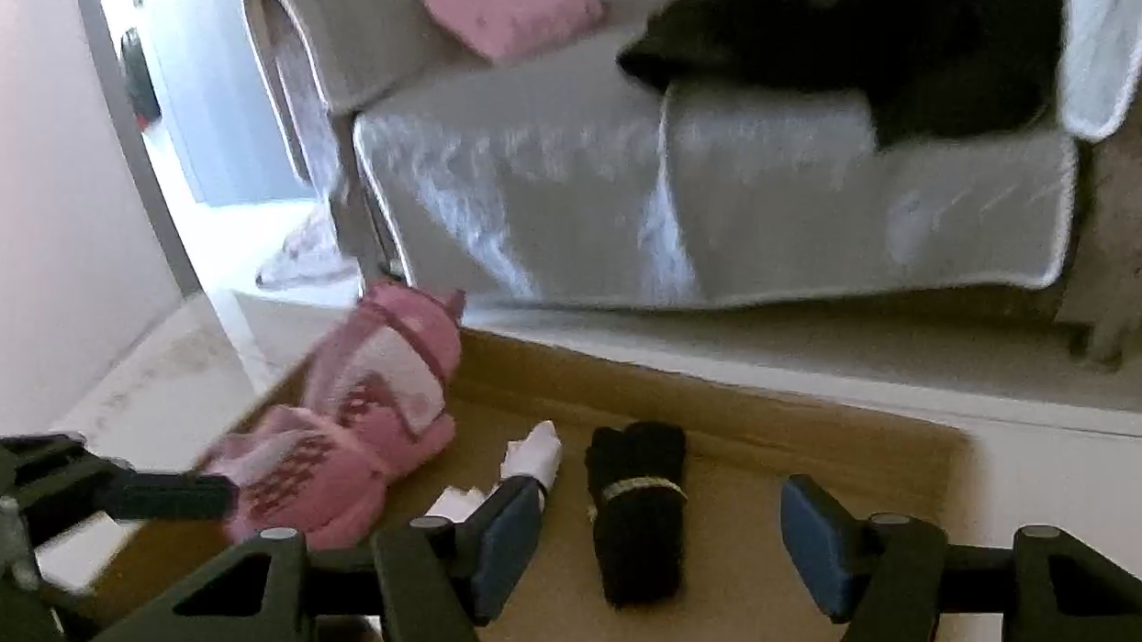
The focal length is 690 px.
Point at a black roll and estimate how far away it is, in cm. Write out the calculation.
Position in the image: (638, 515)
Edge pixels: (592, 517), (684, 512)
Size in the image = √((684 − 592)² + (517 − 512)²) = 92 px
True size ≈ 3.7 cm
Depth = focal length × true size ÷ size in the image = 690 × 3.7 ÷ 92 = 27.8 cm
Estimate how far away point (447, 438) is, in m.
0.31
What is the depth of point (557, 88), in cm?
109.4
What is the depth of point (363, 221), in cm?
129.2
